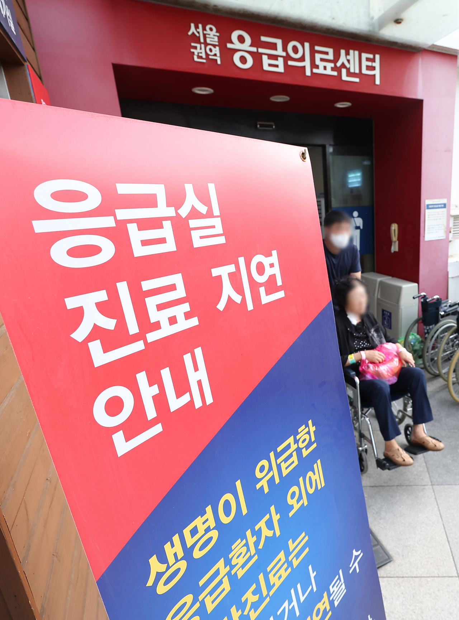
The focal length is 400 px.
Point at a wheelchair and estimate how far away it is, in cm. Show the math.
Location: (364, 416)
Edges: (343, 369), (397, 467)
Size in pixels = √((397 - 343)² + (467 - 369)²) = 112 px
True size ≈ 68.9 cm
Depth = focal length · true size / size in pixels = 400 · 68.9 / 112 = 246.1 cm
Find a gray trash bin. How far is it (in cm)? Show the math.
Location: (396, 306)
Edges: (396, 339), (397, 278)
Size in pixels = √((397 - 396)² + (339 - 278)²) = 61 px
True size ≈ 58.3 cm
Depth = focal length · true size / size in pixels = 400 · 58.3 / 61 = 382.3 cm
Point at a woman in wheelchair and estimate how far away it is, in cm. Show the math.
Location: (377, 389)
Edges: (339, 279), (412, 464)
Size in pixels = √((412 - 339)² + (464 - 279)²) = 199 px
True size ≈ 120.3 cm
Depth = focal length · true size / size in pixels = 400 · 120.3 / 199 = 241.8 cm
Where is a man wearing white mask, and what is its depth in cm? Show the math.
Location: (339, 247)
Edges: (334, 209), (336, 308)
Size in pixels = √((336 - 334)² + (308 - 209)²) = 99 px
True size ≈ 68.2 cm
Depth = focal length · true size / size in pixels = 400 · 68.2 / 99 = 275.6 cm
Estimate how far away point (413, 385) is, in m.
2.397
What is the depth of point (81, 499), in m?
0.882
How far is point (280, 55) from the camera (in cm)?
276.0
